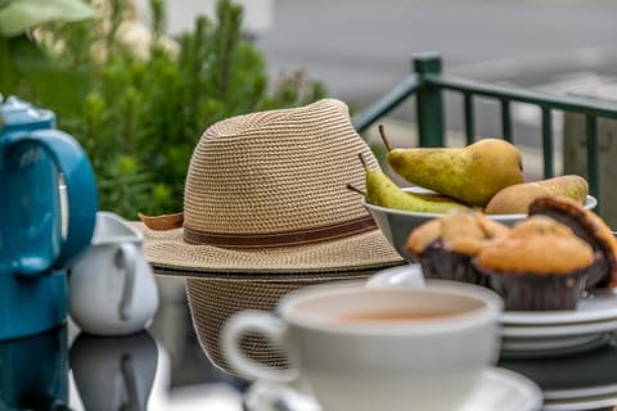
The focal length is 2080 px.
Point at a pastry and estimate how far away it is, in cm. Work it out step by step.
Pixel: (539, 265)
Edge pixels: (473, 265), (600, 265)
Size in the image = 600 - 473 = 127 px
Actual size ≈ 9.2 cm
Distance from the camera = focal length × actual size / size in the image = 2080 × 9.2 / 127 = 150.7 cm
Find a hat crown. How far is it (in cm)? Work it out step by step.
Pixel: (277, 171)
Edge pixels: (187, 194), (369, 148)
Size in the image = √((369 - 187)² + (194 - 148)²) = 188 px
Actual size ≈ 17.5 cm
Distance from the camera = focal length × actual size / size in the image = 2080 × 17.5 / 188 = 193.6 cm
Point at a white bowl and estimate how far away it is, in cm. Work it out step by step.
Pixel: (415, 218)
Edge pixels: (377, 224), (595, 206)
Size in the image = √((595 - 377)² + (224 - 206)²) = 219 px
Actual size ≈ 17.8 cm
Distance from the camera = focal length × actual size / size in the image = 2080 × 17.8 / 219 = 169.1 cm
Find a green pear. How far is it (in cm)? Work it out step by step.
Pixel: (462, 168)
Edge pixels: (390, 166), (522, 171)
Size in the image = √((522 - 390)² + (171 - 166)²) = 132 px
Actual size ≈ 11.0 cm
Distance from the camera = focal length × actual size / size in the image = 2080 × 11.0 / 132 = 173.3 cm
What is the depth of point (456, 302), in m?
1.382
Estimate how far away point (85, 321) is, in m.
1.670
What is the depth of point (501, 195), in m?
1.672
